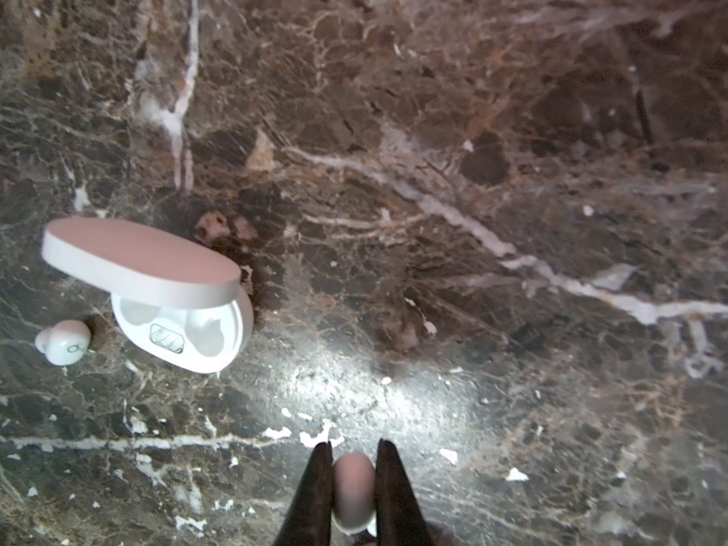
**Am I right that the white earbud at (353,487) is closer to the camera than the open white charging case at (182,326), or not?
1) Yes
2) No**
1

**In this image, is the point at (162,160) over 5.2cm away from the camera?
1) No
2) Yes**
2

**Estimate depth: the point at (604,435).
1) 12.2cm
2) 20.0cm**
1

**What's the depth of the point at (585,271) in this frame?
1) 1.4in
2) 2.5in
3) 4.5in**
3

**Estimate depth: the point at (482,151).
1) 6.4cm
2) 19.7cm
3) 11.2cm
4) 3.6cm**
3

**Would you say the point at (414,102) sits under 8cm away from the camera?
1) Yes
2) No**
2

